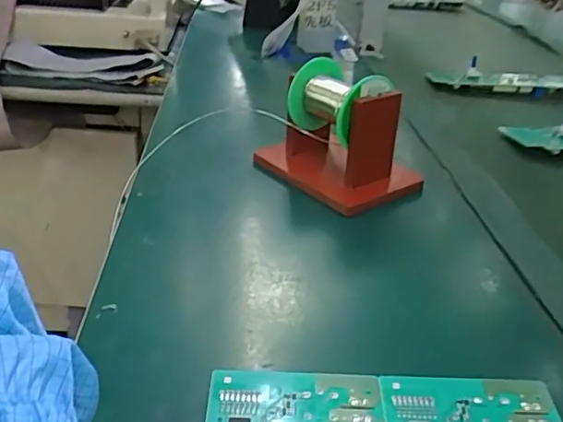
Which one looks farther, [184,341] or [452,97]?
[452,97]

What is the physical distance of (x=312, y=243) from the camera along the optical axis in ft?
1.511

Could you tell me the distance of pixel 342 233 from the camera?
18.52 inches

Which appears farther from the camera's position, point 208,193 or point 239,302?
point 208,193

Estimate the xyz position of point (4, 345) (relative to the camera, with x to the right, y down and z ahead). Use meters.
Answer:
(-0.092, 0.045, 0.189)

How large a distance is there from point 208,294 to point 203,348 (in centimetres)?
4.6

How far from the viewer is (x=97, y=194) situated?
1167 mm

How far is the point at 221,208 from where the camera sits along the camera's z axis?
1.584ft

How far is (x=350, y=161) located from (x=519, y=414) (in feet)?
0.935

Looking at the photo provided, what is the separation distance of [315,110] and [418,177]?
11.6cm

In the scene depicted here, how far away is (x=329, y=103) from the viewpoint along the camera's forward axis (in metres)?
0.525

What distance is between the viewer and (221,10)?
4.484ft

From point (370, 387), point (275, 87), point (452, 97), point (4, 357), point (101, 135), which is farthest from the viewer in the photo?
point (101, 135)

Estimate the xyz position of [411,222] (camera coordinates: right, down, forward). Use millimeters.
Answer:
(112, 10, 495)

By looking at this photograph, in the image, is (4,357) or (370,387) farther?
(370,387)

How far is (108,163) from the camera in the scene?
1.102 meters

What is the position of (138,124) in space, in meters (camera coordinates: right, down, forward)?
(-0.268, -0.162, 1.077)

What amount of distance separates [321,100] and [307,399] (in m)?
0.323

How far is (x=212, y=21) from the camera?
1.304 metres

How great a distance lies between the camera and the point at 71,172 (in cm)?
113.4

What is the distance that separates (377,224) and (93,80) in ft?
2.037

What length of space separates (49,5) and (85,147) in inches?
10.96

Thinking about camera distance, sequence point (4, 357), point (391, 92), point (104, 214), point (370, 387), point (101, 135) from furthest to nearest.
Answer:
point (104, 214) → point (101, 135) → point (391, 92) → point (370, 387) → point (4, 357)
